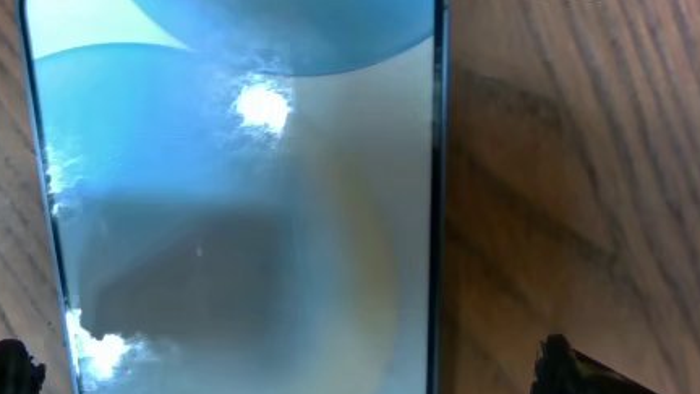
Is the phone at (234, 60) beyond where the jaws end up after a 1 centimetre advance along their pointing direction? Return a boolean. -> True
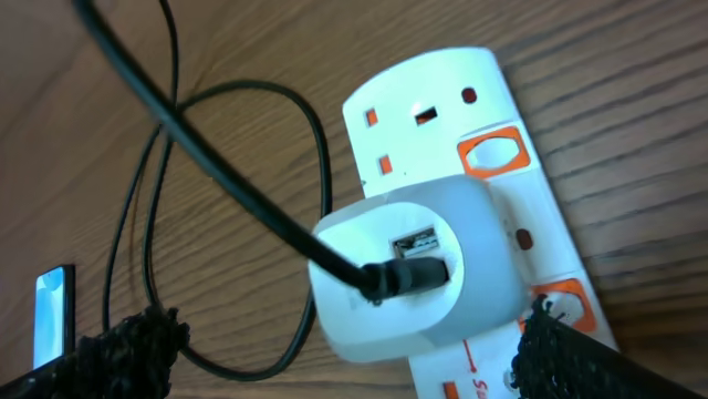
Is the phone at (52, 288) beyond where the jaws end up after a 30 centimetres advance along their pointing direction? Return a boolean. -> False
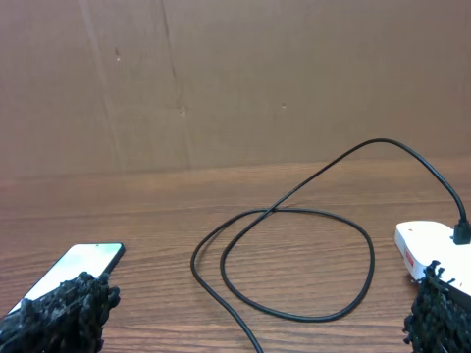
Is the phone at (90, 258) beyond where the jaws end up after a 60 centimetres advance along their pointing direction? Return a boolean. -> False
